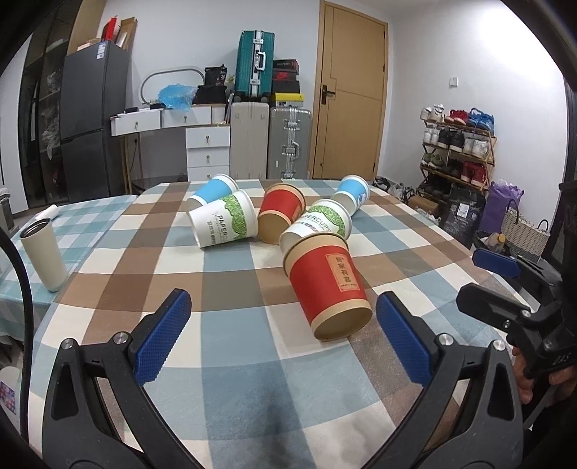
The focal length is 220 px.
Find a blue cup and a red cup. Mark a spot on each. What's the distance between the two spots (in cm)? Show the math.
Blue cup: at (353, 191), depth ≈ 41.9 cm
Red cup: at (319, 267), depth ≈ 18.8 cm
Gap in the image plane ≈ 15.1 cm
Depth gap = 41.9 - 18.8 = 23.1 cm
Straight-line distance = sqrt(gap in the image plane^2 + depth gap^2) = sqrt(15.1^2 + 23.1^2) = 27.6 cm
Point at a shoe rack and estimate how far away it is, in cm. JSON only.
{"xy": [465, 157], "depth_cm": 125.8}
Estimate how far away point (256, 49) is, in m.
1.305
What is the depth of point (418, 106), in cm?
176.8
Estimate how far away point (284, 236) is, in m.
0.271
